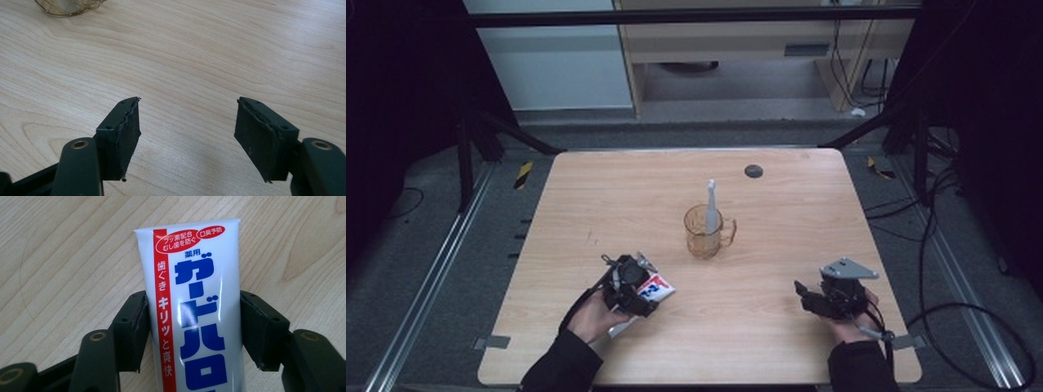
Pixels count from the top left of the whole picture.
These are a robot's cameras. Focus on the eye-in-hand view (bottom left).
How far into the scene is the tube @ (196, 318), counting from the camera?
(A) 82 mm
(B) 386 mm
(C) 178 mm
(A)
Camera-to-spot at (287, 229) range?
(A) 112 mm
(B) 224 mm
(A)
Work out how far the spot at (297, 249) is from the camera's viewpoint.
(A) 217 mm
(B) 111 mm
(B)
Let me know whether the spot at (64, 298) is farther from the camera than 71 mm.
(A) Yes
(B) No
(A)
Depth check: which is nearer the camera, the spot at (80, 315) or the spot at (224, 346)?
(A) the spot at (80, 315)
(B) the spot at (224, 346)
(B)
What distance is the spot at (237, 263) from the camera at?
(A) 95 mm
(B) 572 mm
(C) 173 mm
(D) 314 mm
(A)
